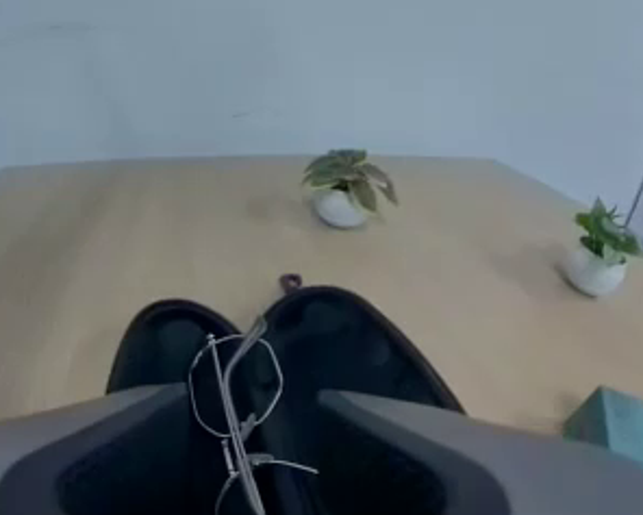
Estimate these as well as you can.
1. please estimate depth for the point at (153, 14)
About 0.393 m.
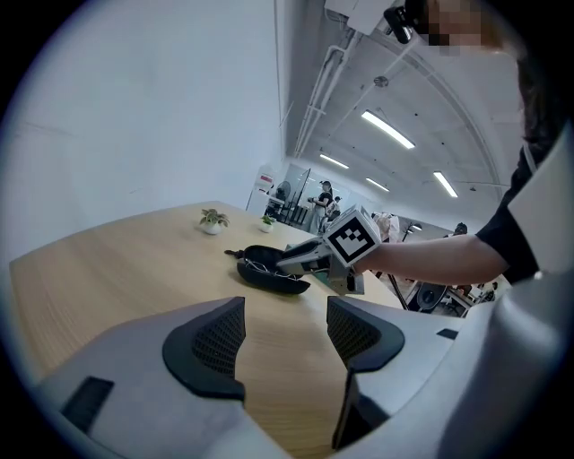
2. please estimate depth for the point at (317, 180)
About 4.925 m.
